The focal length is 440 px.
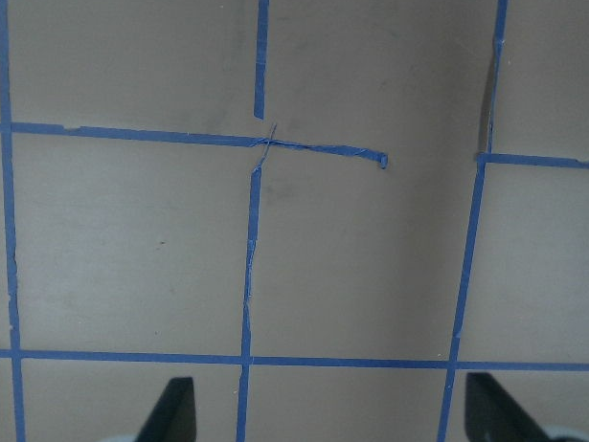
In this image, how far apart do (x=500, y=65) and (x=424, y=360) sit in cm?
33.0

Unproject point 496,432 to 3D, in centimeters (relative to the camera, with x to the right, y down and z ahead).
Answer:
(5.6, 5.9, 12.2)

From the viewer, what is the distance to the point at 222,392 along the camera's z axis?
49.9cm

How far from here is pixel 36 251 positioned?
1.495 ft

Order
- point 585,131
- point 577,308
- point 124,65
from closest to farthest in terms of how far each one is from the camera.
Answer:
1. point 124,65
2. point 585,131
3. point 577,308

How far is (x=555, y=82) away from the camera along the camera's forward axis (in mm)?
463

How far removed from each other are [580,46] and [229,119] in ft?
1.21

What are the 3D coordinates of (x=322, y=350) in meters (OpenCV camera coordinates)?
(0.031, 0.146, 0.499)

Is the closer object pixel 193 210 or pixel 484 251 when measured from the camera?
pixel 193 210

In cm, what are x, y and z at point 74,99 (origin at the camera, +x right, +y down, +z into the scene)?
(-21.4, -11.8, 43.2)

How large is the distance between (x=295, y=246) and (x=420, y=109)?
192 millimetres

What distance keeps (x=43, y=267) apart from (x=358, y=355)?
352mm

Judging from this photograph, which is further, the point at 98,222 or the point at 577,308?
the point at 577,308

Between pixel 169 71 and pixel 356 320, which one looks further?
pixel 356 320

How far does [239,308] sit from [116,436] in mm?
207

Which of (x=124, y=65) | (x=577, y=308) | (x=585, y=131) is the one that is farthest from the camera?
(x=577, y=308)

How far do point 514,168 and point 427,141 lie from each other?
0.334 feet

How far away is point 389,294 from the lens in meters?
0.49

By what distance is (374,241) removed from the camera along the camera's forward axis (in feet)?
1.58

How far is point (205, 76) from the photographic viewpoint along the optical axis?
0.44 m

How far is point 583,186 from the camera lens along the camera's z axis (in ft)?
1.59

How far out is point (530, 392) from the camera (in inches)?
20.78

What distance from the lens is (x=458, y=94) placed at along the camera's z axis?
1.503 ft
